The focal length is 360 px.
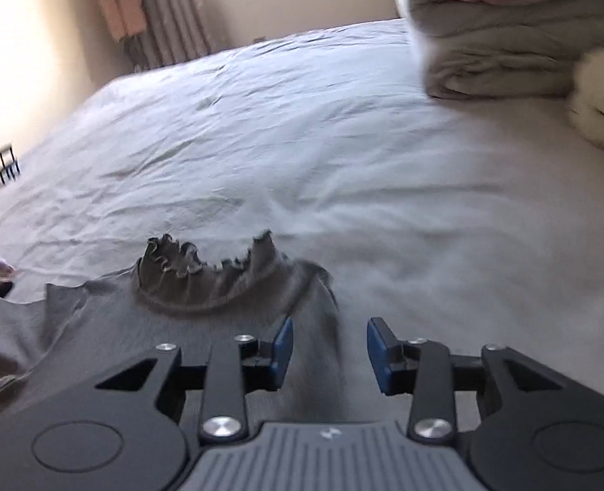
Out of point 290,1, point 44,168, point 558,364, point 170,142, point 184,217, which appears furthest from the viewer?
point 290,1

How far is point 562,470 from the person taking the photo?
0.037 meters

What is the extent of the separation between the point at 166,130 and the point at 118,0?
2113mm

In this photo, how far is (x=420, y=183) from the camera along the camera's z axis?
317 millimetres

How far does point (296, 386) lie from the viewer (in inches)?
7.82

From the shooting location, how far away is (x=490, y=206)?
0.885 feet

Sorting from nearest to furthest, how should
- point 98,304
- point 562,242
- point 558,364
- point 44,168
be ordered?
point 558,364 → point 562,242 → point 98,304 → point 44,168

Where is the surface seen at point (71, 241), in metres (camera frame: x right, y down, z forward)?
(-0.320, -0.003, 0.423)

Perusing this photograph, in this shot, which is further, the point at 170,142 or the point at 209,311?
the point at 170,142

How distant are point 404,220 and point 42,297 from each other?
408 mm

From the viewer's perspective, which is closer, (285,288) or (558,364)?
(558,364)

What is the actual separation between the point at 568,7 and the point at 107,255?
2.232ft

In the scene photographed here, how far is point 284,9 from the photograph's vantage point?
1975mm

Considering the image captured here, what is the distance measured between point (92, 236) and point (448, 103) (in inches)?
20.02

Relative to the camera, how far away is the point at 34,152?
1.091 meters

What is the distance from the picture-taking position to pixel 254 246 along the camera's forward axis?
0.931 feet

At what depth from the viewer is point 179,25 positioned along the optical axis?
2070mm

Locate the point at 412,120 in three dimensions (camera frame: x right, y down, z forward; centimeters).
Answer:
(13.6, -15.6, 41.5)

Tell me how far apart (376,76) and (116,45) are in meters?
2.472

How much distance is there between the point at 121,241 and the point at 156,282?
0.124m

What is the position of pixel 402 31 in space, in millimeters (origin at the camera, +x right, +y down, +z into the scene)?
(283, -626, 886)

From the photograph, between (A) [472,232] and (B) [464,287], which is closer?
(B) [464,287]

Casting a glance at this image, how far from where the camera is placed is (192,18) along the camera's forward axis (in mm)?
2034
